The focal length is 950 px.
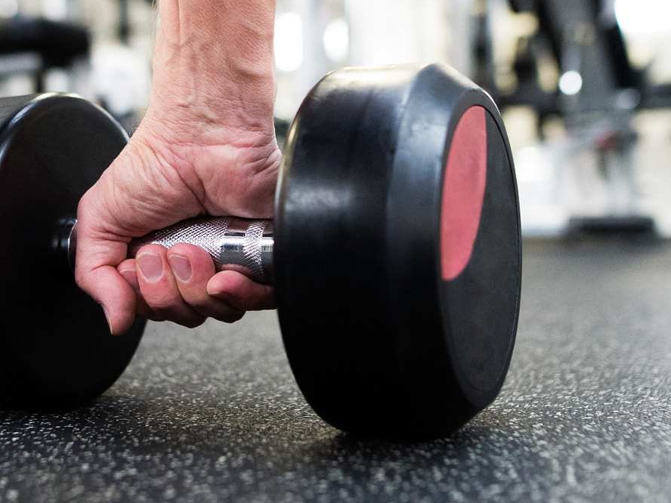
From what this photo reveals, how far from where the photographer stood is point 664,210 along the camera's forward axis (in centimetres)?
455

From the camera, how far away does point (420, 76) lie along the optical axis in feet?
1.80

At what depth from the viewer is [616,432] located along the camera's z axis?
633 millimetres

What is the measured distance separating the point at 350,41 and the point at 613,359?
8.16ft

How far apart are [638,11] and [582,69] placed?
2975 millimetres

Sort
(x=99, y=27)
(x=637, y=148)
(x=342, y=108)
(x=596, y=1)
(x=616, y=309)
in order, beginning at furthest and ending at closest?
1. (x=99, y=27)
2. (x=637, y=148)
3. (x=596, y=1)
4. (x=616, y=309)
5. (x=342, y=108)

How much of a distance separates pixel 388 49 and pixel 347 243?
5.56 m

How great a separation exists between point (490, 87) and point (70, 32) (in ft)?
5.33

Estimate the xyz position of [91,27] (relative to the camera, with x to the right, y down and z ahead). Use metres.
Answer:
(-0.61, -0.56, 2.30)

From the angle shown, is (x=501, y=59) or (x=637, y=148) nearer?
(x=637, y=148)

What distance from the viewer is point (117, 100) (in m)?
2.80

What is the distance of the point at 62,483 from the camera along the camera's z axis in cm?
49

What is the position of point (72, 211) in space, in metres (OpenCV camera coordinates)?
(-0.19, -0.03, 0.68)

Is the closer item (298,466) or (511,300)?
(298,466)

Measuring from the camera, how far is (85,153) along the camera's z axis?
2.31ft

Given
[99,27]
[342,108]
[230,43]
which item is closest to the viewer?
[342,108]

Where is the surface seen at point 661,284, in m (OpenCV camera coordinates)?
(0.57, 0.06, 1.81)

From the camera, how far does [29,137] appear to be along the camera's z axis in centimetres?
64

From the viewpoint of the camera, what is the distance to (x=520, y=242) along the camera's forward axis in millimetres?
647

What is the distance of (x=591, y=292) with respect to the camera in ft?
5.48

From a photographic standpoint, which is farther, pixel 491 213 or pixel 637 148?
pixel 637 148

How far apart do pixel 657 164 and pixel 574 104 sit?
5.97ft

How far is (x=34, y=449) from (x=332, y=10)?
108 inches
